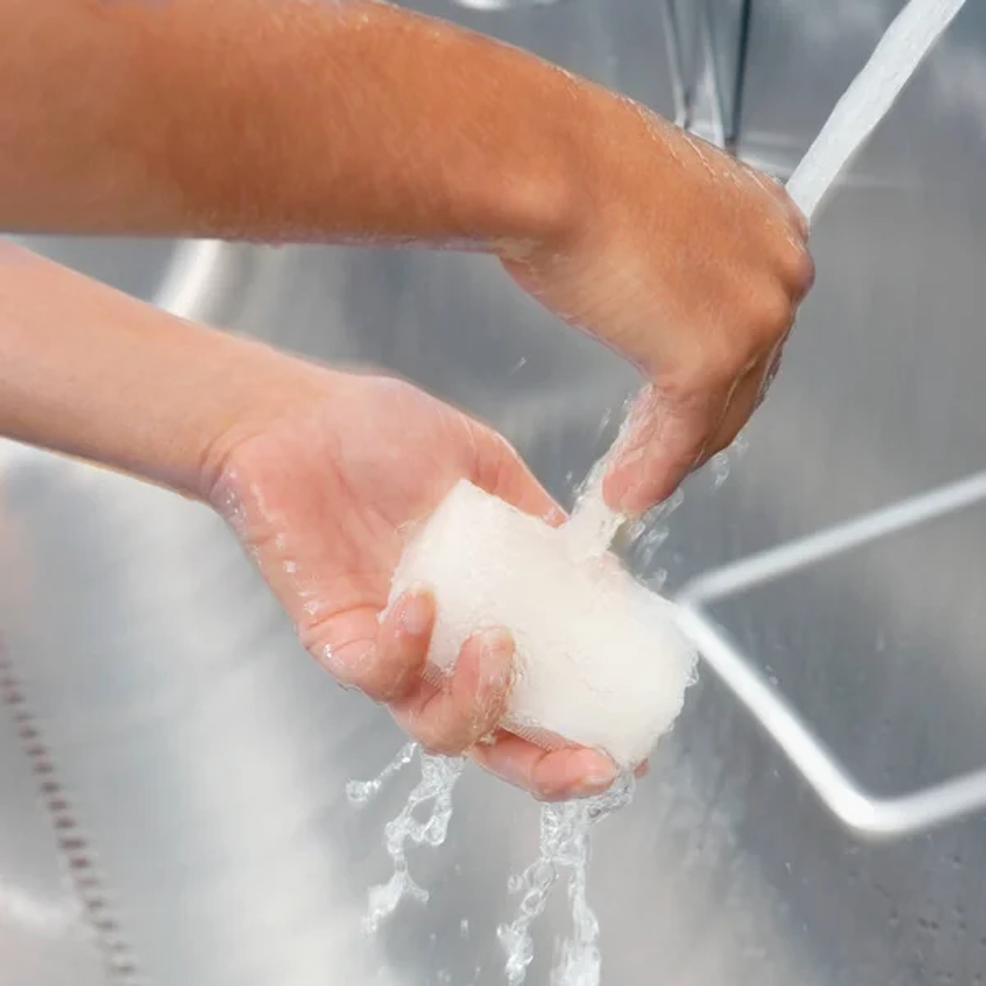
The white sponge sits 55 cm from the camera.
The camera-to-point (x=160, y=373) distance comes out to 64 cm.
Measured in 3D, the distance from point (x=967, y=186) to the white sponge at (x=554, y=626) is 25 cm.
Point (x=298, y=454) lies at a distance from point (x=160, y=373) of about 6 cm.
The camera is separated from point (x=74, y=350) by 63 cm.
